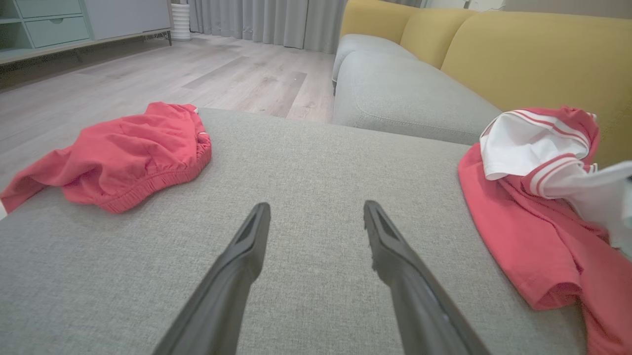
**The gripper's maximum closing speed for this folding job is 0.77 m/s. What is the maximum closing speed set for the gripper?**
The gripper's maximum closing speed is 0.77 m/s.

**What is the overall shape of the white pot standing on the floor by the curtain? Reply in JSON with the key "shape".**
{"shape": "cylindrical"}

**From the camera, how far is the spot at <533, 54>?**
roughly 79.3 centimeters

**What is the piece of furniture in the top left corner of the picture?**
It is a low cabinet with drawers.

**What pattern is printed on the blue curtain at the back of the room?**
The curtain is grey and has no print.

